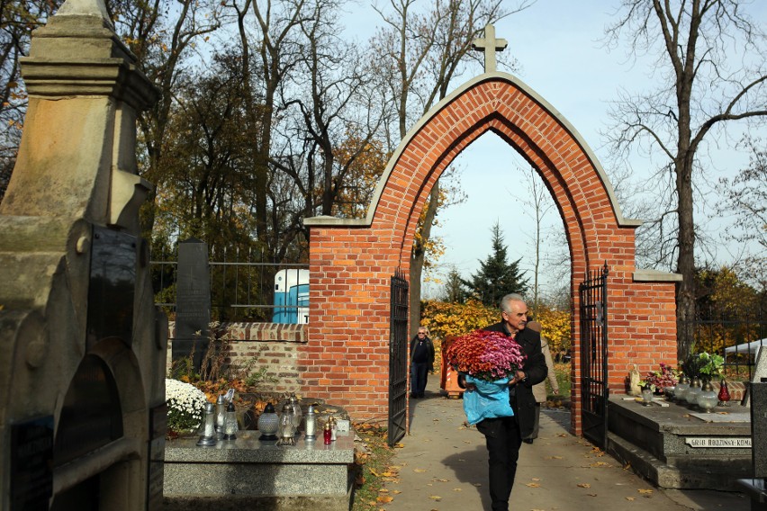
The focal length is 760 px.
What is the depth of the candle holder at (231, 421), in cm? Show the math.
Edge pixels: (231, 402), (230, 440)
Real size ≈ 34.6 cm
Size in the image = √((231 - 230)² + (440 - 402)²) = 38 px
Depth = focal length · real size / size in the image = 760 · 34.6 / 38 = 692.0 cm
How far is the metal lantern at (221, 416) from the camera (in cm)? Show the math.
Edge pixels: (222, 394), (217, 437)
Real size ≈ 39.4 cm
Size in the image = √((222 - 217)² + (437 - 394)²) = 43 px
Depth = focal length · real size / size in the image = 760 · 39.4 / 43 = 696.4 cm
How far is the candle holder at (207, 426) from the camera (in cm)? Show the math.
Edge pixels: (211, 402), (203, 446)
Real size ≈ 38.5 cm
Size in the image = √((211 - 203)² + (446 - 402)²) = 45 px
Depth = focal length · real size / size in the image = 760 · 38.5 / 45 = 650.2 cm
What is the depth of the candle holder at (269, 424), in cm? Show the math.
Edge pixels: (268, 402), (268, 441)
Real size ≈ 33.8 cm
Size in the image = 441 - 402 = 39 px
Depth = focal length · real size / size in the image = 760 · 33.8 / 39 = 658.7 cm
